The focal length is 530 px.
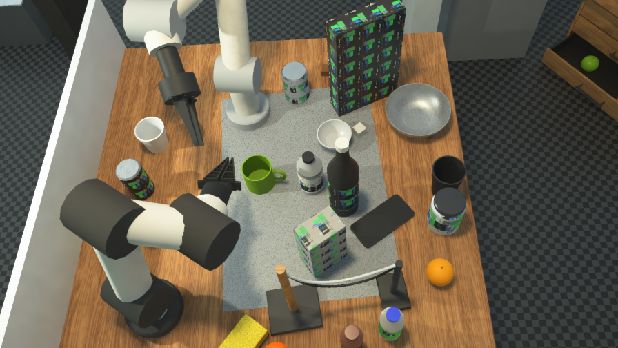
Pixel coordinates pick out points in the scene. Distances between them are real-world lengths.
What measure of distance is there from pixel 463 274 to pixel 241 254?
0.555 meters

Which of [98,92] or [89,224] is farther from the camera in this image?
[98,92]

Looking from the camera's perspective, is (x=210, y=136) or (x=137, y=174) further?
(x=210, y=136)

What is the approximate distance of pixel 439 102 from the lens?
1.522 metres

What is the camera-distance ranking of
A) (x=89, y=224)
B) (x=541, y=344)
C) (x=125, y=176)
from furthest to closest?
(x=541, y=344)
(x=125, y=176)
(x=89, y=224)

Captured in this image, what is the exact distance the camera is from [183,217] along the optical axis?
0.981 m

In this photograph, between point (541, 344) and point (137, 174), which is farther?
point (541, 344)

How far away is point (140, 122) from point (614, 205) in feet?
6.634

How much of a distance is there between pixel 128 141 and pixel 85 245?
32.8 cm

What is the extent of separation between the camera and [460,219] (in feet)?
4.209

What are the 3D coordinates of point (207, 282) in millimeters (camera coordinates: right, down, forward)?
(-253, 271, 1337)

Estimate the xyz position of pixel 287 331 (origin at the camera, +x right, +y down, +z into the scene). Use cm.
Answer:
(-4.9, 36.9, 124.9)

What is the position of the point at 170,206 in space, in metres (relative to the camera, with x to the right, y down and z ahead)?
(-0.259, 0.060, 0.995)

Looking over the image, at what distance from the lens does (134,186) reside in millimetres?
1395

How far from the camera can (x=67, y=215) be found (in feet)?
3.078

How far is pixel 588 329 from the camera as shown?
2093 millimetres

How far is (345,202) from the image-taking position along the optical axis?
132.2cm

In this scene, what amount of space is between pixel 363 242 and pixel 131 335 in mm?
608

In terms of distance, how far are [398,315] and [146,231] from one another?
54.7 centimetres

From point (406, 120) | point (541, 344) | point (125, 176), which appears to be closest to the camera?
point (125, 176)

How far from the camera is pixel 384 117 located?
154.4cm

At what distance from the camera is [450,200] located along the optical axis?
1.266 meters

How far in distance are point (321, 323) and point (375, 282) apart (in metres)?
0.169
